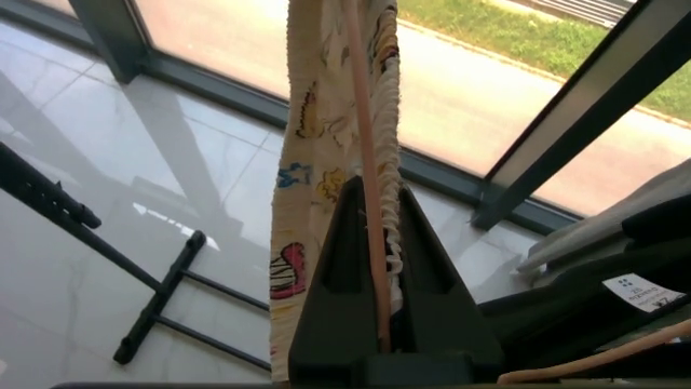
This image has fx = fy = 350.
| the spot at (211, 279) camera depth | 88 centimetres. |
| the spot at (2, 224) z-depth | 89 centimetres. |
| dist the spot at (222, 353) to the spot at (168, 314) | 16 centimetres. |
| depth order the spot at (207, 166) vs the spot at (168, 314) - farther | The spot at (207, 166). |
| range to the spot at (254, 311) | 86 centimetres. |
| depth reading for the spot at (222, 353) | 82 centimetres. |
